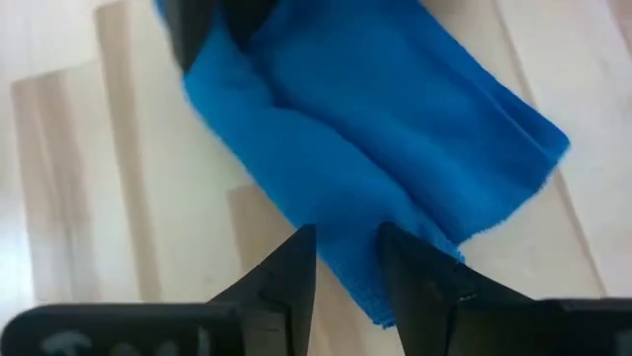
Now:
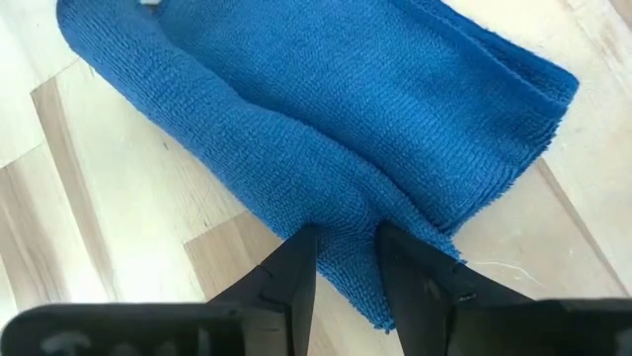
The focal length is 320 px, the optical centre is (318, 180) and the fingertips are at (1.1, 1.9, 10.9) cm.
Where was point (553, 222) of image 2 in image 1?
[560, 236]
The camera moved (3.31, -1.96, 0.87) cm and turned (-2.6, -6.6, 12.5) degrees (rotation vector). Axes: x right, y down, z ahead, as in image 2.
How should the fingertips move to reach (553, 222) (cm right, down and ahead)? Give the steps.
In image 1: (560, 236)
Lens distortion: small
Without the rotation = (560, 236) rotated by (2.6, 6.6, -12.5) degrees = (628, 163)
Shift in x = 628 - 553 = 75 px
Pixels from centre = 628 - 318 = 310 px
Depth = (focal length * move right - pixels from centre * move ahead) / shift = (320 * 3.31 - 310 * 0.87) / 75 = (1059.2 - 269.7) / 75 = 789.5 / 75 = 10.5 cm
Right of the camera = (x - centre x) * depth / focal length = (553 - 318) * 10.5 / 320 = 7.7 cm
Down from the camera = (y - centre y) * depth / focal length = (222 - 180) * 10.5 / 320 = 1.4 cm
From the fingertips = (right, down, depth) - fingertips = (7.7, 1.4, 10.5) - (1.1, 1.9, 10.9) = (6.6, -0.5, -0.4) cm
If I closed now, would that point be between the fingertips? no
